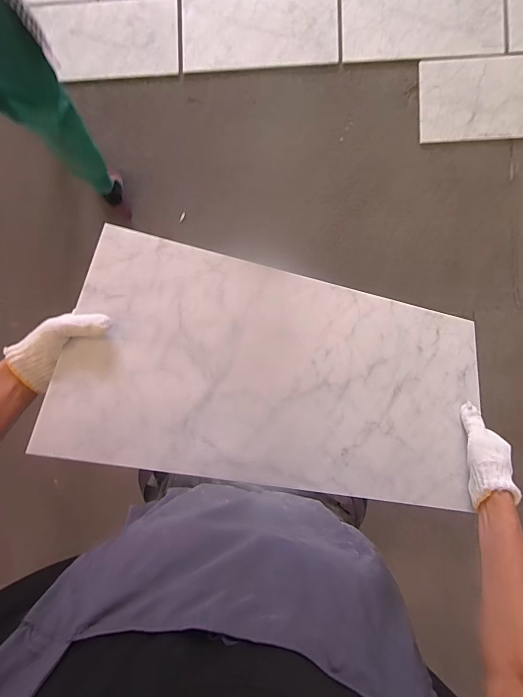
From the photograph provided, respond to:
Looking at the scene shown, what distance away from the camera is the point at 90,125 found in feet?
4.418

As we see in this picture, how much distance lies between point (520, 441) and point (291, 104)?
189.7 centimetres

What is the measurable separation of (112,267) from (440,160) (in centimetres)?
136.9

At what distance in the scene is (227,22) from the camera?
1335 millimetres

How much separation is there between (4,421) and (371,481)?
0.459 m

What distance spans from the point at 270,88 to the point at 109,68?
63.5 centimetres

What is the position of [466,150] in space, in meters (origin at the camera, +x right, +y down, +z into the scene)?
(0.805, -0.775, 1.337)

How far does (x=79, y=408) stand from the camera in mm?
400

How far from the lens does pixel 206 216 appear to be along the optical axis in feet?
4.410

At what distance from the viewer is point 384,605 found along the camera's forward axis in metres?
0.243

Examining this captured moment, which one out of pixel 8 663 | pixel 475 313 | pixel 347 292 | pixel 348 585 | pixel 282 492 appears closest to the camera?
pixel 8 663

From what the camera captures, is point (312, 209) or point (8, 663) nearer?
point (8, 663)

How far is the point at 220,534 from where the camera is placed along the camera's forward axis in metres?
0.256

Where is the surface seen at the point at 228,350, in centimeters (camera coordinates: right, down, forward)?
(-4.4, 0.2, 45.8)

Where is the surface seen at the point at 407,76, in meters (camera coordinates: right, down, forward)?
(0.569, -1.064, 1.332)

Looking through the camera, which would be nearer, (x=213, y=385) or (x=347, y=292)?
(x=213, y=385)

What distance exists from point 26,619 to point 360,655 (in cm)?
18.7

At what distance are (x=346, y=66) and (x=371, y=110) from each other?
0.196 m

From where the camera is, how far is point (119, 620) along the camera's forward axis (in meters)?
0.190

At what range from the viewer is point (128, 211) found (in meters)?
1.332

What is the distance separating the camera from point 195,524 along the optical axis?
26.3 centimetres

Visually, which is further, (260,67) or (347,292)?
(260,67)

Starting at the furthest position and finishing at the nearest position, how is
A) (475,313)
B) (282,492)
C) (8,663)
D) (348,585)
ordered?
(475,313)
(282,492)
(348,585)
(8,663)
